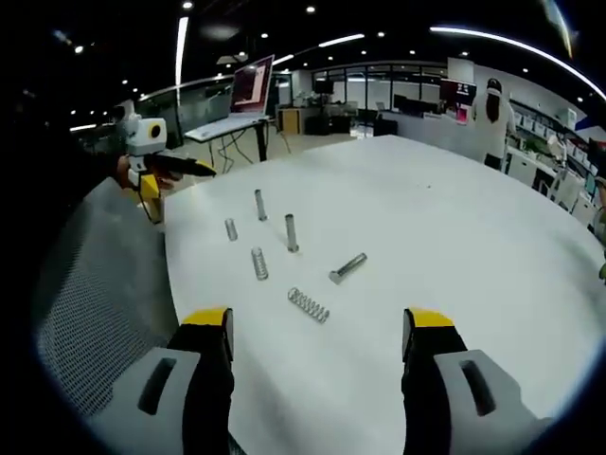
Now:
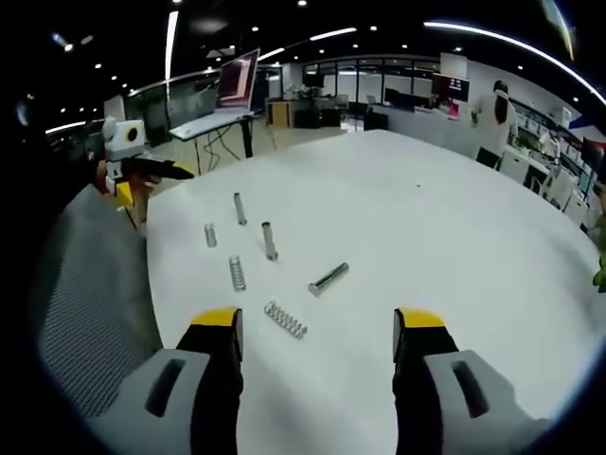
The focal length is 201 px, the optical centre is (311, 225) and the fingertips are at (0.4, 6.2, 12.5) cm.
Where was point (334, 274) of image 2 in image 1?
[354, 263]
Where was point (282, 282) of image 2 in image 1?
[304, 271]
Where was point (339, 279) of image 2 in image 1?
[359, 268]
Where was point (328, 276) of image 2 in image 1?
[348, 265]
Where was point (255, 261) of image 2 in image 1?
[276, 252]
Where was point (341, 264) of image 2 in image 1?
[359, 255]
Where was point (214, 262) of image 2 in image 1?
[235, 254]
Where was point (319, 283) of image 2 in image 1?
[340, 271]
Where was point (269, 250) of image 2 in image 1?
[291, 242]
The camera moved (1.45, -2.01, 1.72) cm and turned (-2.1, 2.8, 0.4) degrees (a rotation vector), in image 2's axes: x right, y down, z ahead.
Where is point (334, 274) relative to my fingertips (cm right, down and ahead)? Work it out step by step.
Match in image 1: (354, 263)
Lens distortion: small
With the camera's turn undone = (354, 263) rotated by (2.1, -2.8, -0.4) degrees = (344, 255)
Shift in y = 255 - 274 = -19 px
Pixels from centre = 255 - 225 = 30 px
Depth = (focal length · move down - pixels from centre · move ahead) / shift = (201 · (-2.01) - 30 · 1.72) / (-19) = (-404.01 - 51.6) / (-19) = -455.61 / (-19) = 24.0 cm
Right of the camera ≈ 2.8 cm
Down from the camera ≈ 6.1 cm
From the fingertips = (right, down, depth) - fingertips = (2.8, 6.1, 24.0) - (0.4, 6.2, 12.5) = (2.4, -0.1, 11.5) cm
Between the fingers? no
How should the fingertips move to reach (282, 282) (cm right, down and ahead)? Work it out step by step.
Match in image 1: (304, 271)
Lens distortion: too large to triangulate
Depth ≈ 24.2 cm
Right of the camera ≈ -3.6 cm
Down from the camera ≈ 7.2 cm
From the fingertips = (right, down, depth) - fingertips = (-3.6, 7.2, 24.2) - (0.4, 6.2, 12.5) = (-4.0, 1.0, 11.7) cm
Between the fingers? no
